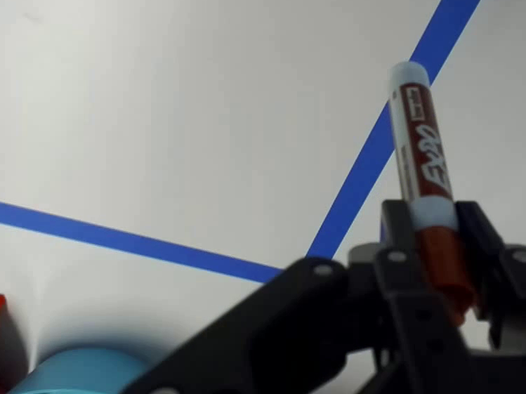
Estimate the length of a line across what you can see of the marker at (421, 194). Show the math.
True size ≈ 1.6 cm
Edges: (403, 199), (451, 188)
Size in the image = sqrt((451 - 403)^2 + (199 - 188)^2) = 49 px
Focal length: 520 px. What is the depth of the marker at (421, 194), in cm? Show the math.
Depth = focal length * true size / size in the image = 520 * 1.6 / 49 = 17.0 cm
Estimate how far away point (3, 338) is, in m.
0.503
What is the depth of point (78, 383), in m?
0.455
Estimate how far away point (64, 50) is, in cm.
33.1
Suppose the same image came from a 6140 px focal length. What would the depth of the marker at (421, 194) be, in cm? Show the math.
Depth = focal length * true size / size in the image = 6140 * 1.6 / 49 = 200.5 cm
